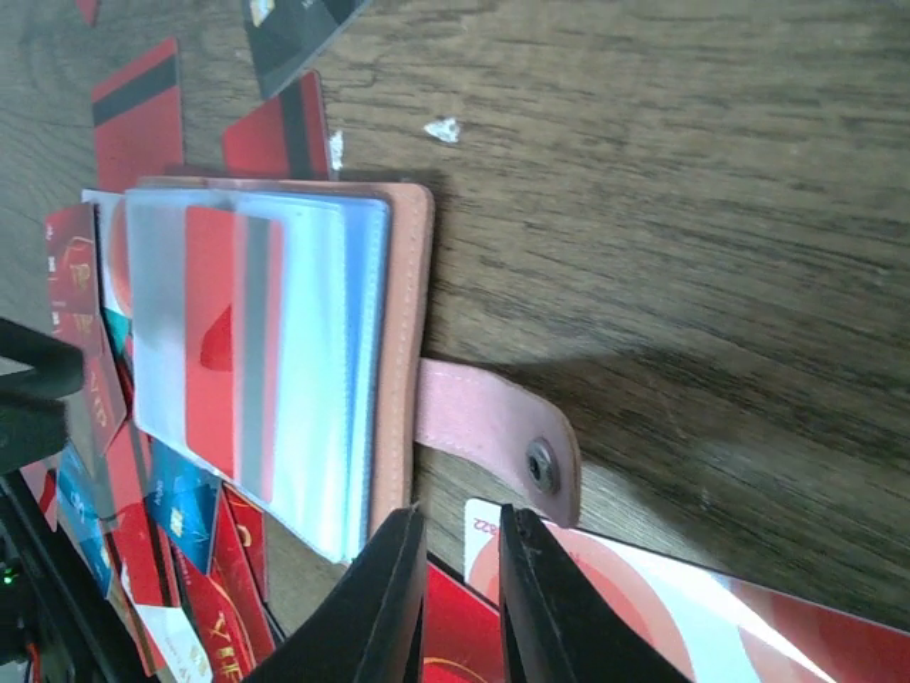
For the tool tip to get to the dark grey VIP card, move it 2.0 in to the left, 3.4 in up and 4.3 in forward.
